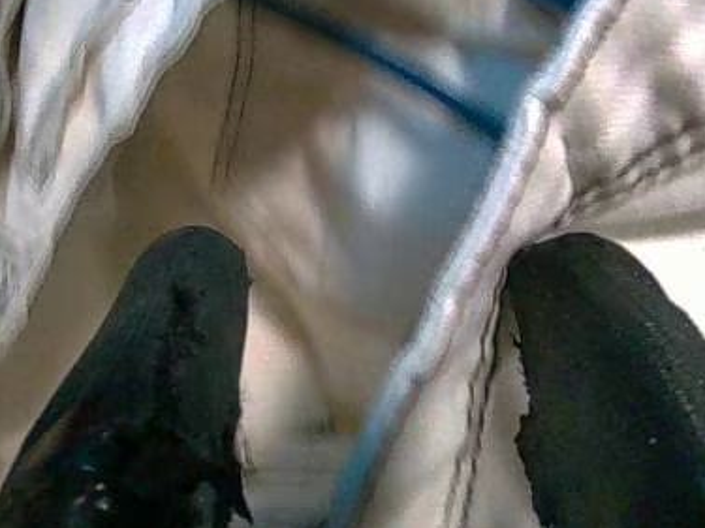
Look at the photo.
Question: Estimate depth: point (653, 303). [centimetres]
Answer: 7.9

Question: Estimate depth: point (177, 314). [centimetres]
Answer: 7.6

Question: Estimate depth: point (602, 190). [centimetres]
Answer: 9.4

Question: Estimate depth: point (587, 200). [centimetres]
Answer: 9.5

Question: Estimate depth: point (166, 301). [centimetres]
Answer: 7.7

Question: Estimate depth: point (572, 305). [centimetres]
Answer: 8.3

